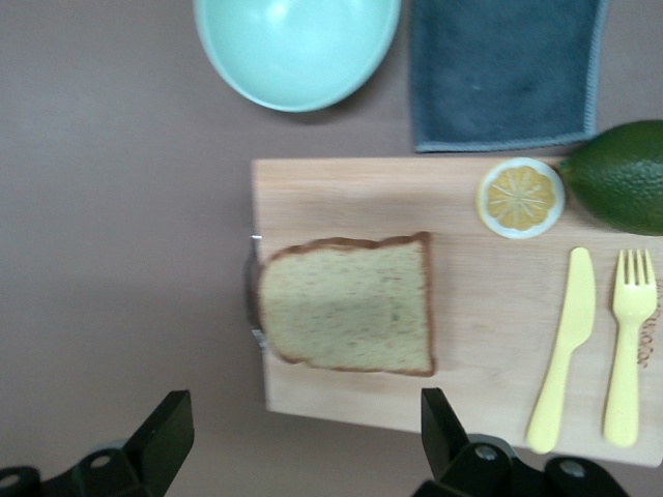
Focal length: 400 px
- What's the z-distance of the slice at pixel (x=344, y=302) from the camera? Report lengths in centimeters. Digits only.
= 32.5
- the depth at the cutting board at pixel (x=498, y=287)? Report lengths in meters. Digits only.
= 0.308
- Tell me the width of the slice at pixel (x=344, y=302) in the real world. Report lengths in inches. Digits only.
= 5.6
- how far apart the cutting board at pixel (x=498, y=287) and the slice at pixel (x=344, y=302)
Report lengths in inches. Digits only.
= 4.7
